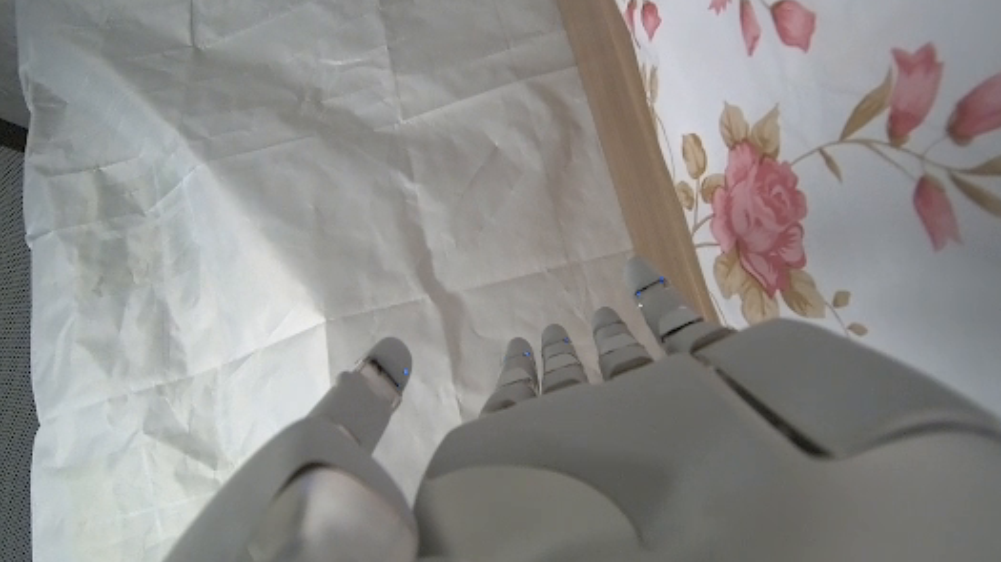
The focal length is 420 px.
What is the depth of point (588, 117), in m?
0.545
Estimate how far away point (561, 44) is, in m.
0.567
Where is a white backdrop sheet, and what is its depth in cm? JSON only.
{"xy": [319, 180], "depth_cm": 53.5}
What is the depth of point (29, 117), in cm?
70.0
